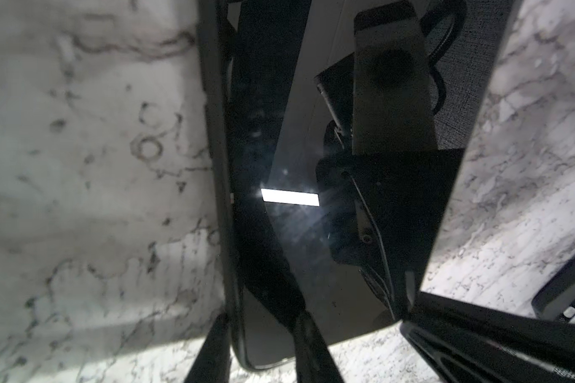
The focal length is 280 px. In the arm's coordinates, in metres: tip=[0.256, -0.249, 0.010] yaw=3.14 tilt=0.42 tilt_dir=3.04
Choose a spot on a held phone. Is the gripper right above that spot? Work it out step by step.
Held phone: at (304, 237)
Going straight down, the gripper lands at: (255, 329)
Offset right in the image ~ 0.017 m
Offset up in the image ~ 0.030 m
Image right, in the arm's axes = (cos(yaw), sin(yaw)) = (cos(3.14), sin(3.14)) = (-1.000, 0.002)
Image up, in the arm's axes = (-sin(yaw), cos(yaw)) = (-0.002, -1.000)
Move = offset right * image right + offset up * image up = 0.017 * (-1.000, 0.002) + 0.030 * (-0.002, -1.000) = (-0.017, -0.030) m
Target = tip + move = (0.256, -0.249) + (-0.017, -0.030) = (0.239, -0.279) m
Length of the move = sqrt((-0.017)**2 + (-0.030)**2) = 0.034 m
Lined up (within 0.02 m)? 0.034 >= 0.02, so no
